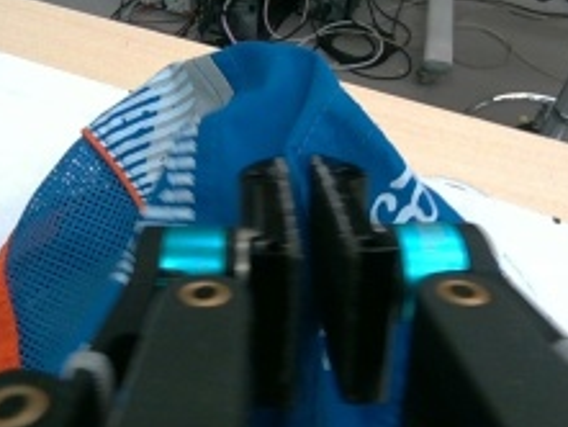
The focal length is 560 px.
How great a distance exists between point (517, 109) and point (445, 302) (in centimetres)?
141.6

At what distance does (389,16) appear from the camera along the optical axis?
5.387 ft

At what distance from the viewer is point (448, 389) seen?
6.5 cm

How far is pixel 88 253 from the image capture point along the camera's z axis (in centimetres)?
13.4

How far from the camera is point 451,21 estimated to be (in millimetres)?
1518

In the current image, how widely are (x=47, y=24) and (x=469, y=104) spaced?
1.216 meters

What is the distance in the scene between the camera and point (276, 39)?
150.6 centimetres

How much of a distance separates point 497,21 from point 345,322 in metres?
1.798

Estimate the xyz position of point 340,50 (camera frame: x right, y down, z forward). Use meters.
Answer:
(0.151, -0.443, 1.510)

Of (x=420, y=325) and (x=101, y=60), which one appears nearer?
(x=420, y=325)

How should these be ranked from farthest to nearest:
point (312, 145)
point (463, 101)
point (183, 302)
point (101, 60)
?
1. point (463, 101)
2. point (101, 60)
3. point (312, 145)
4. point (183, 302)

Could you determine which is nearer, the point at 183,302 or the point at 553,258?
the point at 183,302

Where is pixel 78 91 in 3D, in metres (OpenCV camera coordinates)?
(-0.100, -0.059, 0.261)

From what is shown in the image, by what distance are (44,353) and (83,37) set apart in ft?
0.823

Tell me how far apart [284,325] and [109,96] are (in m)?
0.208

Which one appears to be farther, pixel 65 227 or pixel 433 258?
pixel 65 227

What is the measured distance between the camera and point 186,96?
0.138m

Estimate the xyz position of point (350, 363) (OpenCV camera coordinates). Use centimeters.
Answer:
(1.0, 2.3, 8.8)

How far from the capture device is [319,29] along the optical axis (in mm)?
1542

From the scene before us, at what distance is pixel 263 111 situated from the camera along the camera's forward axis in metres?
0.117

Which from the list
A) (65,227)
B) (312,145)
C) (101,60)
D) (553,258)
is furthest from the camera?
(101,60)

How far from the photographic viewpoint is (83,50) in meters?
0.316

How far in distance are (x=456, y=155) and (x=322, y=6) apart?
1.390m
